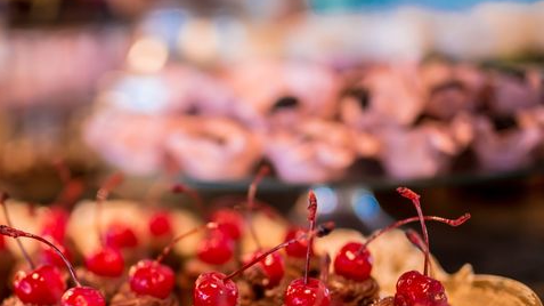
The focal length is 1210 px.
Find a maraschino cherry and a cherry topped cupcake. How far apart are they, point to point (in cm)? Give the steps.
Maraschino cherry: at (360, 252), depth ≈ 52.1 cm
Cherry topped cupcake: at (407, 288), depth ≈ 48.5 cm
Gap across the image ≈ 2.0 cm
Depth gap = 52.1 - 48.5 = 3.6 cm
Straight-line distance = √(gap across the image² + depth gap²) = √(2.0² + 3.6²) = 4.1 cm
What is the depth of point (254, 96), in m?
0.76
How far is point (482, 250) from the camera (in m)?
0.72
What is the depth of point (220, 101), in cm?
77.1
